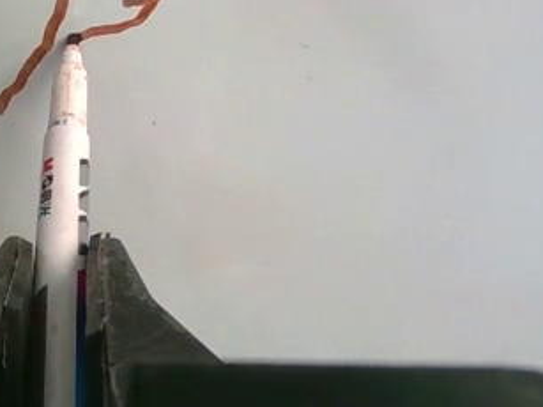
what depth is the surface at <504, 32> at Answer: 0.21 metres
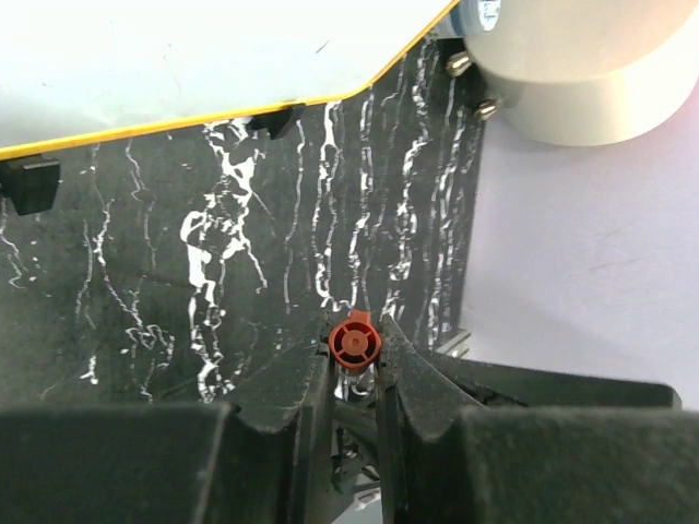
what depth is the surface at <11, 191> at Answer: 0.19 metres
